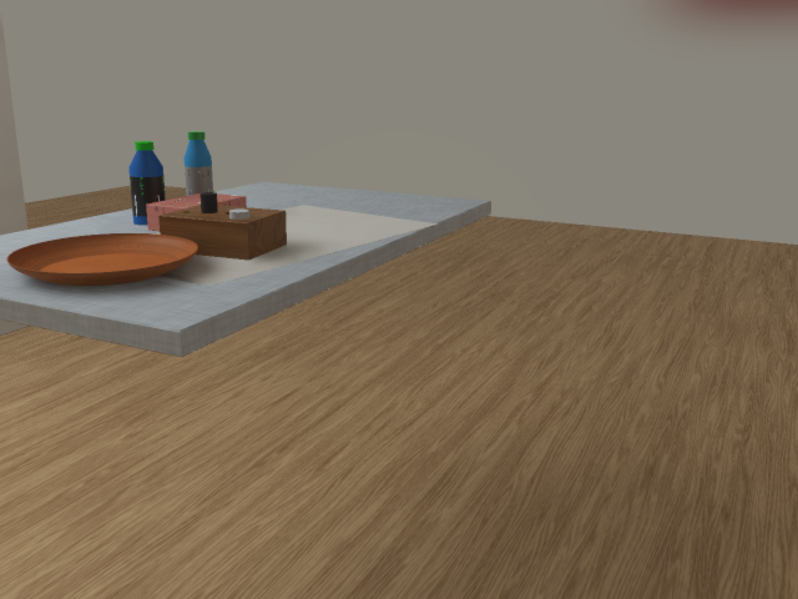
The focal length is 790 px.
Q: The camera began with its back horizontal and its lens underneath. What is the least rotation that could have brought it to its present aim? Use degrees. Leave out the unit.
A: 74
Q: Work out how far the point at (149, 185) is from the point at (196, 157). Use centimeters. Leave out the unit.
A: 11.6
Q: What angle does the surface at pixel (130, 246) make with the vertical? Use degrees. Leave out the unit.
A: 61
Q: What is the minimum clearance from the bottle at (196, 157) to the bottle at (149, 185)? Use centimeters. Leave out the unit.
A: 6.0
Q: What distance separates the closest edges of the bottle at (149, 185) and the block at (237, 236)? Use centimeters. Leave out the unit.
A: 14.1
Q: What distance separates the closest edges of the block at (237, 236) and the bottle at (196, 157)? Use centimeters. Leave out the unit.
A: 19.1
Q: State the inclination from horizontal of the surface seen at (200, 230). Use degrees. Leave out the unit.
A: 90
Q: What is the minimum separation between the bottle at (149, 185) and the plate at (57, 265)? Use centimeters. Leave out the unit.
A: 19.5
